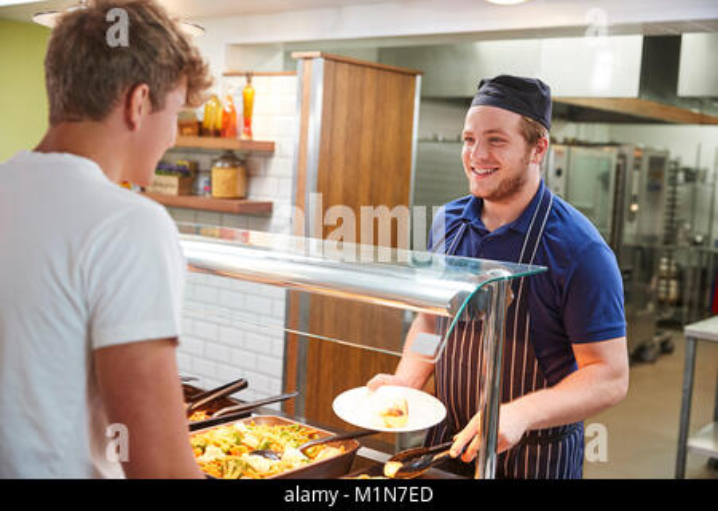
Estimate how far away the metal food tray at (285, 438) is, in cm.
168.8
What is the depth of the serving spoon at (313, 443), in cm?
178.5
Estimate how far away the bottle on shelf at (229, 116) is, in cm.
464.8
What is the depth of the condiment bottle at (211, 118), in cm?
469.1
